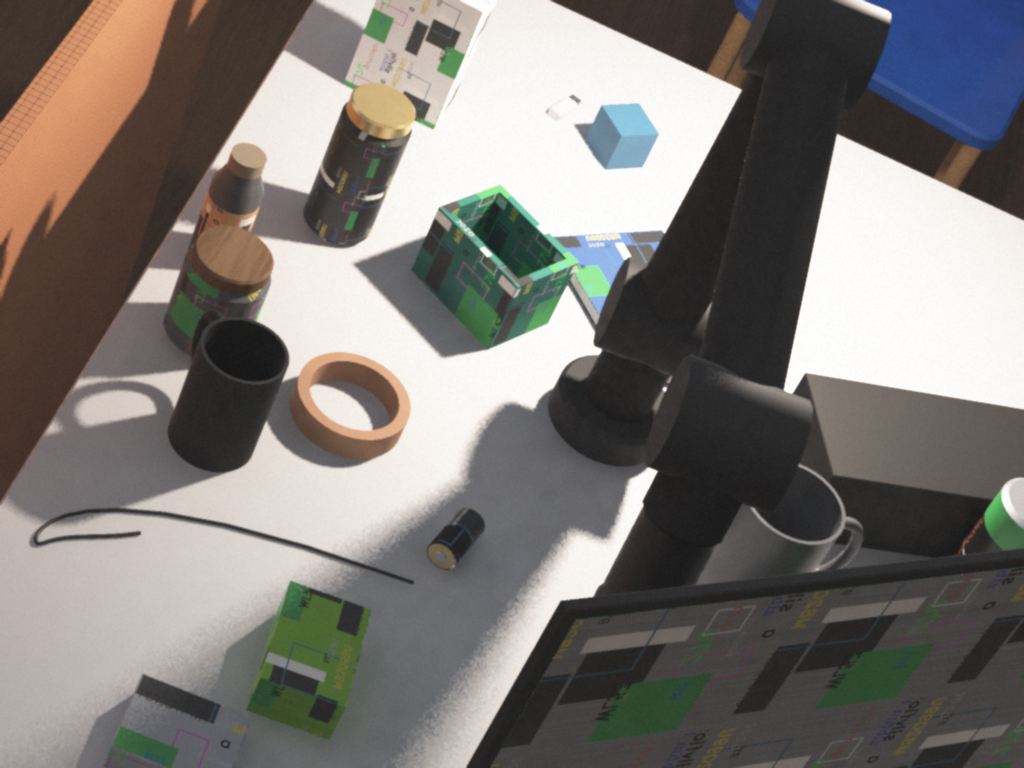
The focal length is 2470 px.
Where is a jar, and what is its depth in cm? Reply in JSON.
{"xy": [218, 281], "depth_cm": 194.0}
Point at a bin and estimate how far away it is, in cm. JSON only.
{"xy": [494, 266], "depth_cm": 209.0}
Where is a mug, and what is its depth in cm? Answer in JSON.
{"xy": [227, 391], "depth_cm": 186.2}
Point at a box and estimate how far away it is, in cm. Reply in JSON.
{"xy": [176, 730], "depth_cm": 171.2}
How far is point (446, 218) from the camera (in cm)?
211.3
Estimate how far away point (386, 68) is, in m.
2.287
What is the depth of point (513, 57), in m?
2.437
